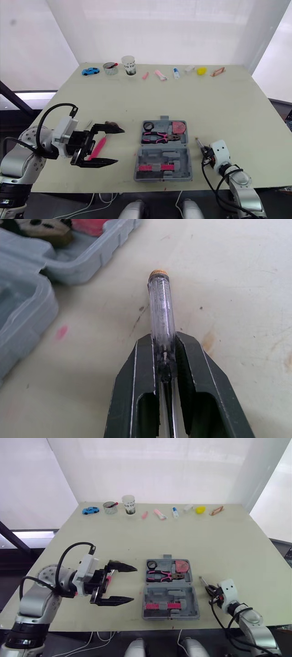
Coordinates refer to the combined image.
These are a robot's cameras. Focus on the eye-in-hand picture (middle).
camera-to-point <278, 288> distance (centimeters) = 11.8
depth of point <131, 314> (centimeters) = 10.8
distance camera to point <264, 261> (centimeters) = 13.1
point <96, 310> depth value (centimeters) = 10.8
point <206, 323> depth (from camera) (centimeters) = 10.5
larger camera distance point <86, 285> or point <49, 285> = point <86, 285>
